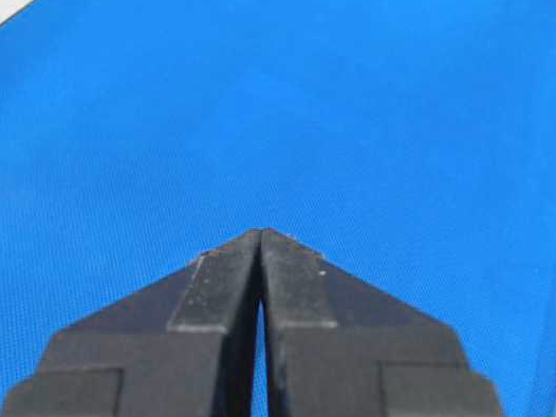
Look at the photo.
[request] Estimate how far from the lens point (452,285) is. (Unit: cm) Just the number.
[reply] 28.4
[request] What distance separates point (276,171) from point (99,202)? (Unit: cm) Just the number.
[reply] 7.8
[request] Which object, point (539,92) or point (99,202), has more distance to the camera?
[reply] point (539,92)
